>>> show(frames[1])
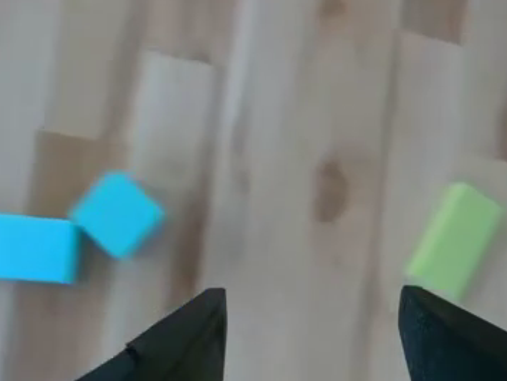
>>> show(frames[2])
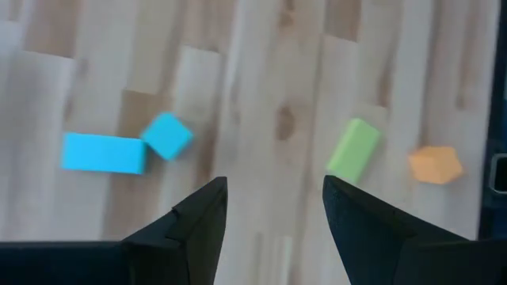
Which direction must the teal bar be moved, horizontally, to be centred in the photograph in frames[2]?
right
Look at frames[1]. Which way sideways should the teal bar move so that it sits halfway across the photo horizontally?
right
